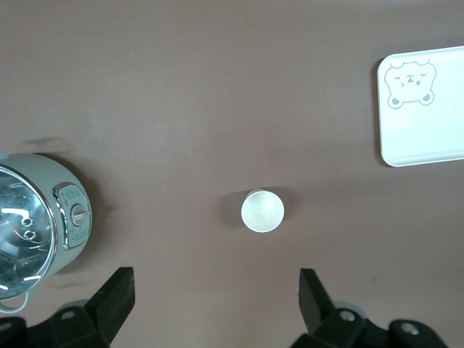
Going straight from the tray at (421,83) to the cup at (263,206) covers 40 cm.
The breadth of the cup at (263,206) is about 8 cm.
